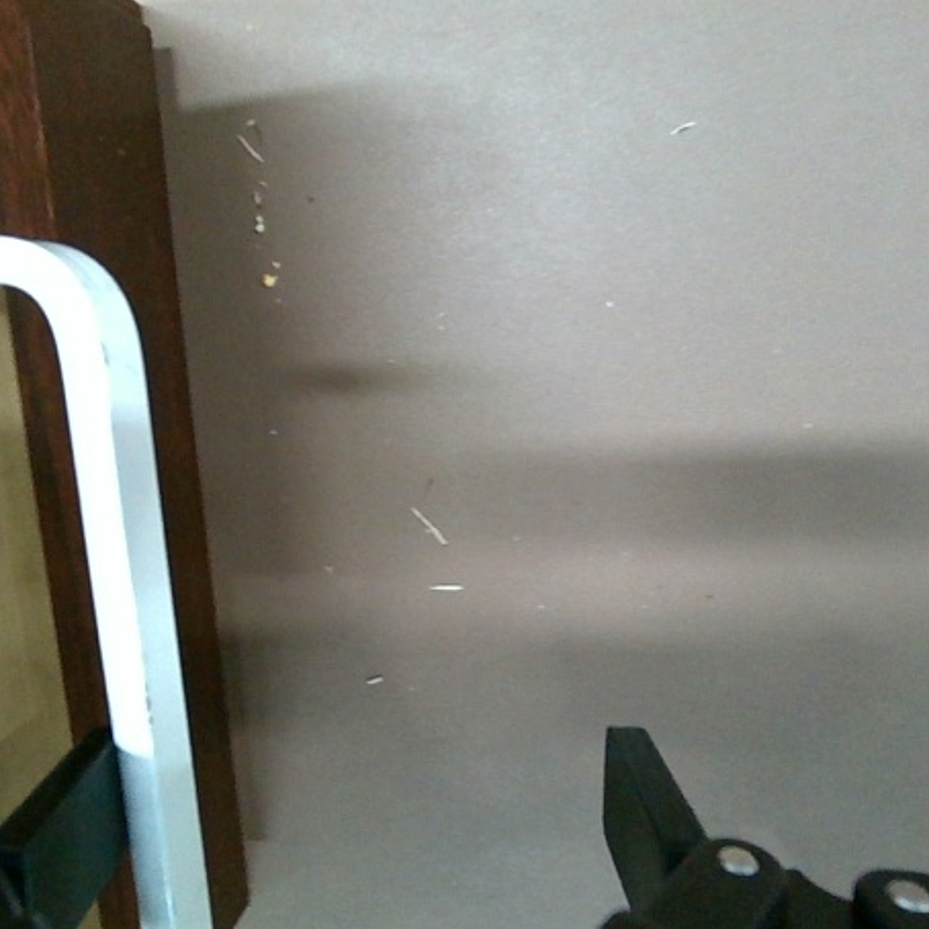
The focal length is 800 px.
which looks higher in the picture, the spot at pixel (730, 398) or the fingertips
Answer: The spot at pixel (730, 398)
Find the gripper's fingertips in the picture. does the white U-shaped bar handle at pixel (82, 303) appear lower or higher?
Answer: Higher
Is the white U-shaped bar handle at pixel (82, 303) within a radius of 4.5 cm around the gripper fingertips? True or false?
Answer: False
